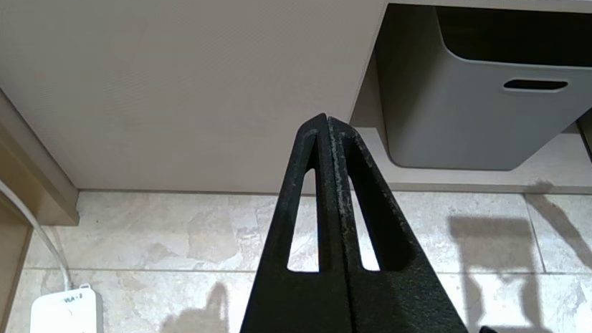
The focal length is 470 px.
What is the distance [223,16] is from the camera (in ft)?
1.435

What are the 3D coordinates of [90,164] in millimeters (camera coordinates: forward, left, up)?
(704, 314, 4)

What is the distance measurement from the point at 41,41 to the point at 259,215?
45.6 cm

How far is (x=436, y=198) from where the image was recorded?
0.853 metres

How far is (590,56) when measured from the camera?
2.154ft

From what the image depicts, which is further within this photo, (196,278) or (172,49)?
(196,278)

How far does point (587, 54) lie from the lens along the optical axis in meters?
0.664

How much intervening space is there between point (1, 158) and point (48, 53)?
18.1cm

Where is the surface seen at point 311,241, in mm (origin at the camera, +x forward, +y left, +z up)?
(819, -26, -130)

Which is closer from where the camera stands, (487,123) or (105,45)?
(105,45)

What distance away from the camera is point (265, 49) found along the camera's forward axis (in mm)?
484

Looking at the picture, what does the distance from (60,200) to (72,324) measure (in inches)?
7.37

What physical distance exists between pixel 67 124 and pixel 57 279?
0.959 ft

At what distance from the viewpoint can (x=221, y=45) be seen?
0.475m

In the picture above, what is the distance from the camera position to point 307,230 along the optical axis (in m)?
0.816

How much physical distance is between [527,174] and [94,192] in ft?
2.538

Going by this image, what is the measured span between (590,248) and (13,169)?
0.934 m

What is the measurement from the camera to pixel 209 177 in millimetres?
760

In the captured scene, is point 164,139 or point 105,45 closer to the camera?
point 105,45

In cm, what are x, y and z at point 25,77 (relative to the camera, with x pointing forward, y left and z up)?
(50.9, 30.3, 10.0)

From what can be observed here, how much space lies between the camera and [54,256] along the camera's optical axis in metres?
0.761
